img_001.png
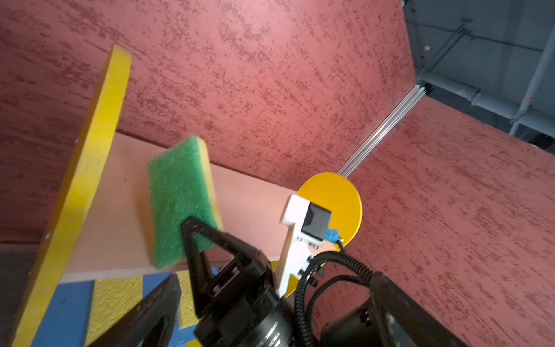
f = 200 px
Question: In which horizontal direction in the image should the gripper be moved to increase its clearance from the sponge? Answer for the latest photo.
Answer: Right.

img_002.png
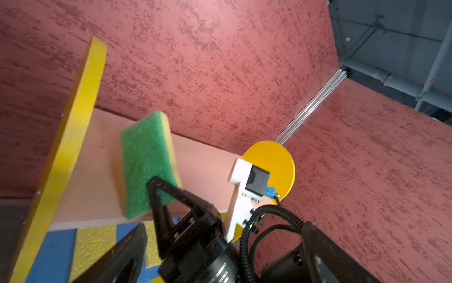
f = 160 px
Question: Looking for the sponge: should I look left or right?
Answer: Left.

